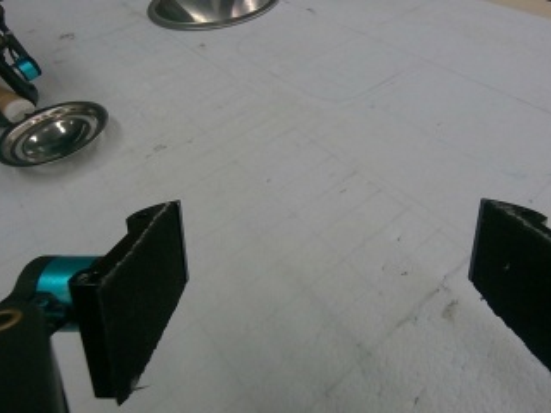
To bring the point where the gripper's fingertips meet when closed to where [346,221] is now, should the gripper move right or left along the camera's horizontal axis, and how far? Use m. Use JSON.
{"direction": "right", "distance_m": 0.025}

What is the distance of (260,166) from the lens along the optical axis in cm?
23.1

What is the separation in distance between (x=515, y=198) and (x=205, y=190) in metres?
0.171

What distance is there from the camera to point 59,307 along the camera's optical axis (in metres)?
0.067

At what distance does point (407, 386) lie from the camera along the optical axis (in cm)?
14.1

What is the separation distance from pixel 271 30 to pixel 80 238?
25.8 cm

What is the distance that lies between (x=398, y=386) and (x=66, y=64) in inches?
14.78

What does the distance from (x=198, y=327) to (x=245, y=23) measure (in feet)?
1.027

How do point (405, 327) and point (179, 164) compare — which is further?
point (179, 164)

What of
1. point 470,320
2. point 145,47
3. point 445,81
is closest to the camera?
point 470,320

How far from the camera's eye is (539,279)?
0.077 metres

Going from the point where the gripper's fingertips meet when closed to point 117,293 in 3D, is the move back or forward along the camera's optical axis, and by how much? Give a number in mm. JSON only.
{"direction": "back", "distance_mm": 46}

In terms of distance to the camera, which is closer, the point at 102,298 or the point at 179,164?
the point at 102,298

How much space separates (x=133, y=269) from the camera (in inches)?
2.83

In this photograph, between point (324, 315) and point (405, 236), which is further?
point (405, 236)

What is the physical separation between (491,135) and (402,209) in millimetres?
87

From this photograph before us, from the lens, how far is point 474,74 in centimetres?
27.2

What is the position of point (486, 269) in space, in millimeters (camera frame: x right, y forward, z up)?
(55, 95, -16)

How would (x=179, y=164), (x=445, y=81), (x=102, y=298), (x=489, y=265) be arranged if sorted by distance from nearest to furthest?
(x=102, y=298)
(x=489, y=265)
(x=179, y=164)
(x=445, y=81)

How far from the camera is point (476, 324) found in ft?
0.503

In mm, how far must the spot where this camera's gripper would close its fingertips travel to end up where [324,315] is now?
67

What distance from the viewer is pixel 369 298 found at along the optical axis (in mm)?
166

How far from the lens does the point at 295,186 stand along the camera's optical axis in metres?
0.216

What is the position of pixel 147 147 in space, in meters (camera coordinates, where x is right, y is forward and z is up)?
(-0.086, 0.256, 0.040)

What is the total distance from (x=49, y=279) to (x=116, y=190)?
172 mm

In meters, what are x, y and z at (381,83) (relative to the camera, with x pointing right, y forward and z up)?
(0.080, 0.277, 0.092)

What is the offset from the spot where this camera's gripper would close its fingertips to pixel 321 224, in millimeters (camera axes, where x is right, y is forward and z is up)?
(11, 84, -3)
